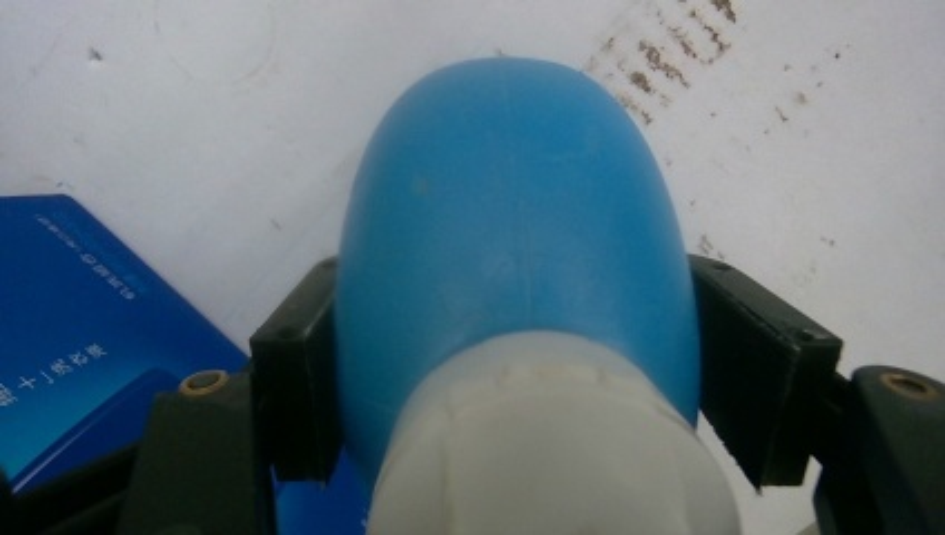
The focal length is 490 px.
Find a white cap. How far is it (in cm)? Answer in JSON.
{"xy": [542, 442], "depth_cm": 3.4}
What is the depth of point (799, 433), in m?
0.072
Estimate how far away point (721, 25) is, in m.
0.206
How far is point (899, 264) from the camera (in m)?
0.229
